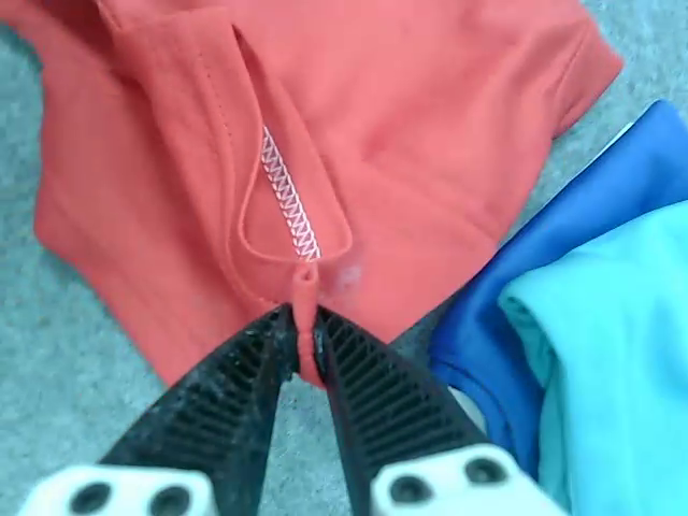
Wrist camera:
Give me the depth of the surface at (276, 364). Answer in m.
The surface at (276, 364) sits about 0.12 metres away.
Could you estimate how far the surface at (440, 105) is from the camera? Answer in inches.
I'd say 7 inches.
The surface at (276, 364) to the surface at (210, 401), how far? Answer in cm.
Around 2 centimetres, point to point.
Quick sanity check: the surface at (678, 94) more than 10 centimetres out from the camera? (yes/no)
yes
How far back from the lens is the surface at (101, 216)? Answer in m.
It's about 0.16 metres away.
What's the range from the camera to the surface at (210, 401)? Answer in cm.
I'd say 10 centimetres.
